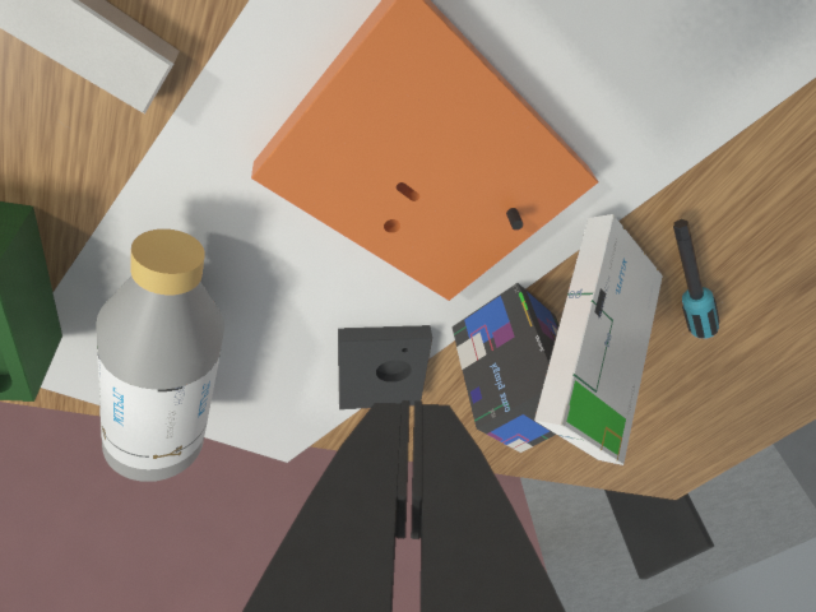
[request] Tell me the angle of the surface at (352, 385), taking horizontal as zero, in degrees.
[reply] 0 deg.
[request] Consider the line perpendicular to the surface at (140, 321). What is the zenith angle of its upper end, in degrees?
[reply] 34 deg.
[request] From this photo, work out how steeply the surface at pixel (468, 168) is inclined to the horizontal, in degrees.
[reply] 0 deg.
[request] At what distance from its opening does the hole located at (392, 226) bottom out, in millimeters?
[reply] 6 mm.
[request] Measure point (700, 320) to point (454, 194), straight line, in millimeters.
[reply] 198 mm.
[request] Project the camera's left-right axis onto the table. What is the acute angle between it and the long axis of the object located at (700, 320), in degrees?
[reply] 60 deg.
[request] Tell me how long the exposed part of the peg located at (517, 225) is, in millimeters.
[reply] 11 mm.
